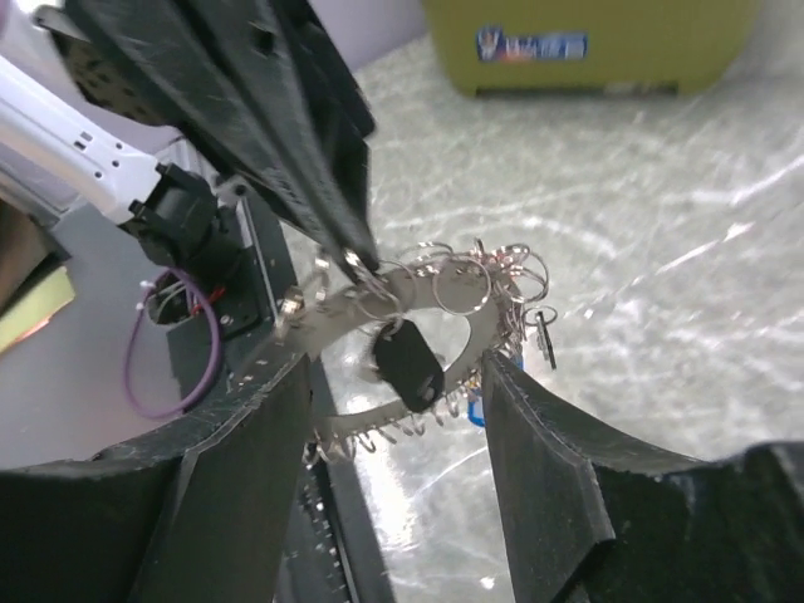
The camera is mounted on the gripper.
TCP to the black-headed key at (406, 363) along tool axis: 1.7 cm
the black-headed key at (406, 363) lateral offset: 0.3 cm to the right
